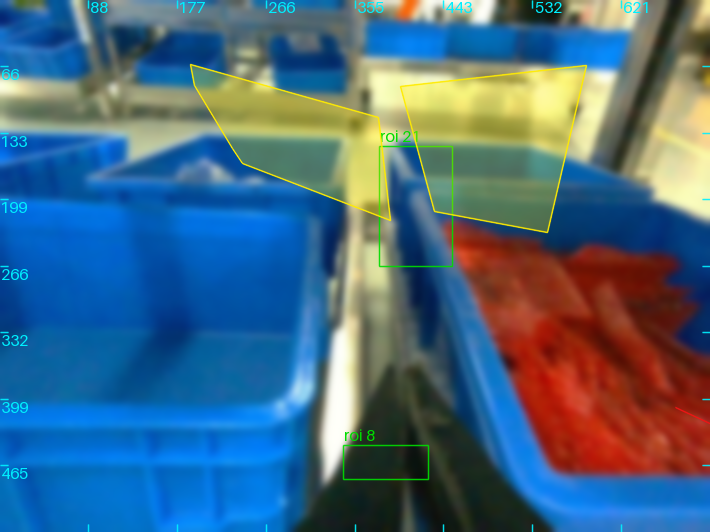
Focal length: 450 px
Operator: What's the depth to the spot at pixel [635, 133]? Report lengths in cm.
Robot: About 82.0 centimetres.
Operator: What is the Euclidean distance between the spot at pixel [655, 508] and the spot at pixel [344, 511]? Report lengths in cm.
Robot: About 16.5 centimetres.
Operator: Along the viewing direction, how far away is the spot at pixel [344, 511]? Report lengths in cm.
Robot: Around 6.1 centimetres.
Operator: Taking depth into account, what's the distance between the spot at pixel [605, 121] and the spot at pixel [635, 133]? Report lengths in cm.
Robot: Close to 6.6 centimetres.
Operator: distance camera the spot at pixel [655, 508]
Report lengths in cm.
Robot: Estimated at 16.7 centimetres.
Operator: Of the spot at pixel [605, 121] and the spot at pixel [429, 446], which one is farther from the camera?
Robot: The farther one is the spot at pixel [605, 121].
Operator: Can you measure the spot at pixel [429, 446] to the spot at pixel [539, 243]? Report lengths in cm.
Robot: Estimated: 56.2 centimetres.
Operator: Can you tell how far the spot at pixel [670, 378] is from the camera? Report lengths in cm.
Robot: 40.4 centimetres from the camera.
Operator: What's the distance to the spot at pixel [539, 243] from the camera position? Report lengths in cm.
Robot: Around 58.7 centimetres.
